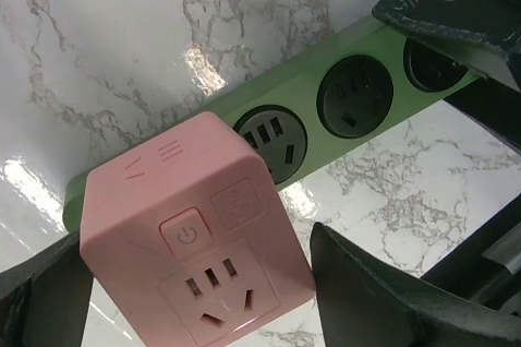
Relative to the camera, is the strip closer or farther than the pink plug?
Answer:
farther
Quick one: the pink plug narrower than 10cm?
Answer:
yes
In terms of the image's left and right, which way does the pink plug go to reach the strip?
Answer:
right
Taking the strip as the starting point, is the pink plug up or down in the frame?
Answer:
down
